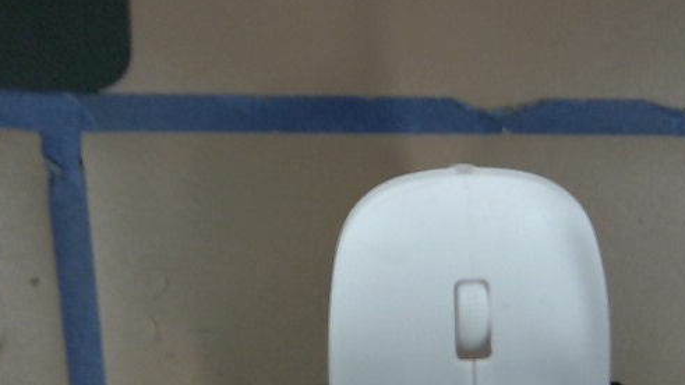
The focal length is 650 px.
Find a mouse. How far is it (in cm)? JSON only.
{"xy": [470, 348], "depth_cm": 13.8}
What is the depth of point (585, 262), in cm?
14.5
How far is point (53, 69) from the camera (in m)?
0.164
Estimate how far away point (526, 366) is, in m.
0.139
